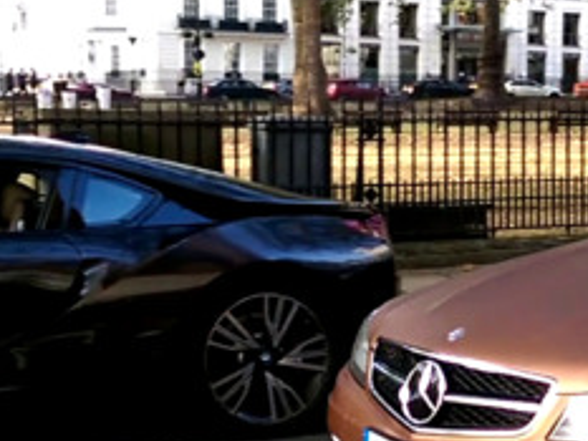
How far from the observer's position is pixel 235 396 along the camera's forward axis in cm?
658

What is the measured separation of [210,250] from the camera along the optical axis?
646 cm

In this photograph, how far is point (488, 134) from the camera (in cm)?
1302

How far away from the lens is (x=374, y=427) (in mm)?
4302

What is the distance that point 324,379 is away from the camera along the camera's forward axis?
674 centimetres

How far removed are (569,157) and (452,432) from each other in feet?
33.1

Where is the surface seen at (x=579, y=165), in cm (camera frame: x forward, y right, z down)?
(1371, 295, -58)

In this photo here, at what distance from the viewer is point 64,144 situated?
6.52 m

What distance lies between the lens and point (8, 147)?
6405 mm

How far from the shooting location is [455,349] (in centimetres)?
410

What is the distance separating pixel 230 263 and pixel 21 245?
0.96m

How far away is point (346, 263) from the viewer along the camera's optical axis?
677 cm

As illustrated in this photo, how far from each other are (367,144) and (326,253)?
608cm

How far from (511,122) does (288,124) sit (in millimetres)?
2399

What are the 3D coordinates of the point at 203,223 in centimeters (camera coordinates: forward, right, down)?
(656, -43, 1)

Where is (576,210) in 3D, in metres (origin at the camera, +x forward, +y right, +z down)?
(13.64, 2.91, -0.11)

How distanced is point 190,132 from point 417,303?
24.2 ft
